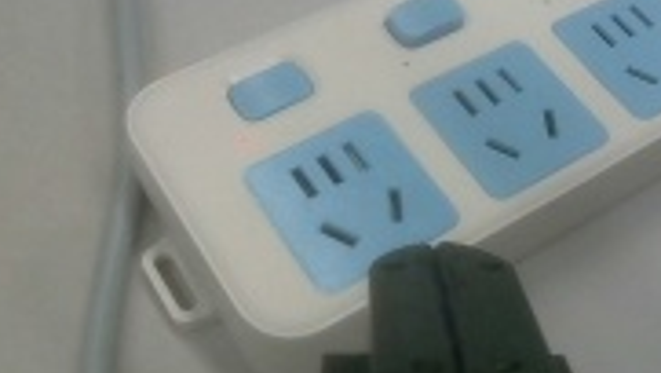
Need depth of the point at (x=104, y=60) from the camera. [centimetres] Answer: About 22.3 cm
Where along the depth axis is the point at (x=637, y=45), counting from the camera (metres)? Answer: About 0.193 m
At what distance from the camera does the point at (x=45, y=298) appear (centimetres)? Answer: About 18.3 cm
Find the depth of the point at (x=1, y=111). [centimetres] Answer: About 21.2 cm
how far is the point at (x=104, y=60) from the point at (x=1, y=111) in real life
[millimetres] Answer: About 30 mm
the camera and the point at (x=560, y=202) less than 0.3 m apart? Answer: Yes
